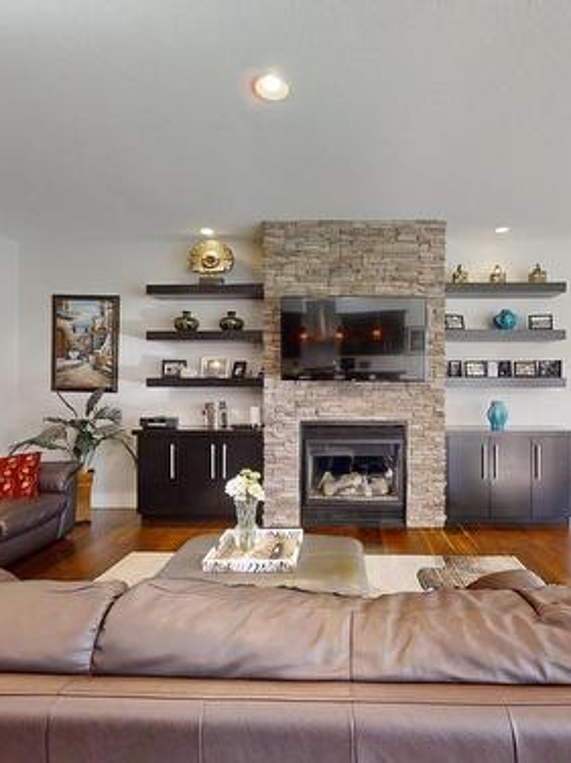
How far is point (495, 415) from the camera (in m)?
4.617
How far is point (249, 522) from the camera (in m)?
2.592
